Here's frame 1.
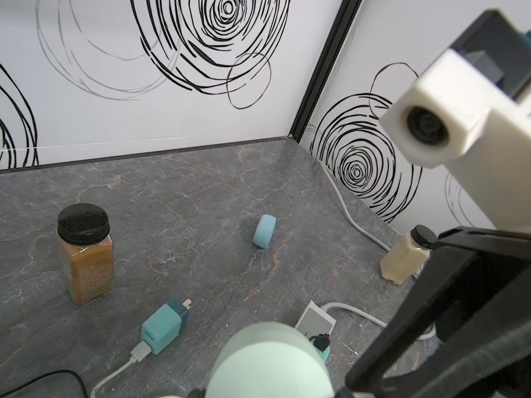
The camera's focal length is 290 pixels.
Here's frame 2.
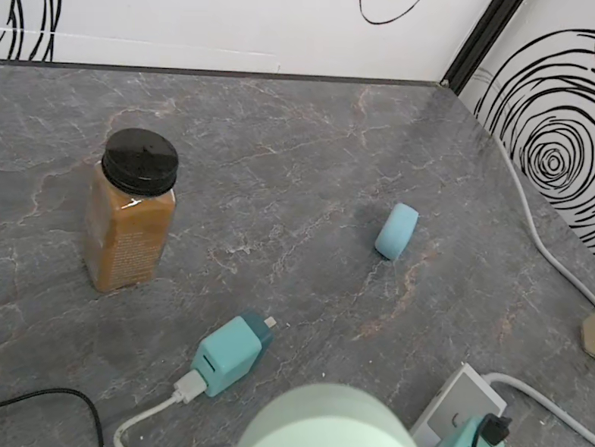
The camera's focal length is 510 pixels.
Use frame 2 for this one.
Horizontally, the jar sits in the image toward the left.
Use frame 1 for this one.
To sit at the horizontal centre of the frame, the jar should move right.
